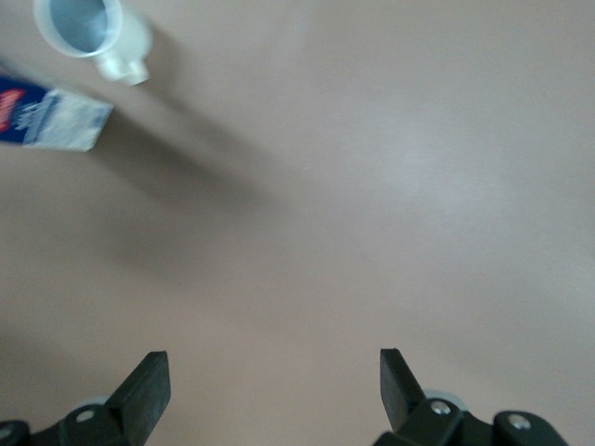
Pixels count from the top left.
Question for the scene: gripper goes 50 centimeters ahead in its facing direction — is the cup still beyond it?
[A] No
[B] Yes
A

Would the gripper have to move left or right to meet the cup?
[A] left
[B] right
A

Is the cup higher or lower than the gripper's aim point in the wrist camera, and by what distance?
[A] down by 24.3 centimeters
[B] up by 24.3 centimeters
B

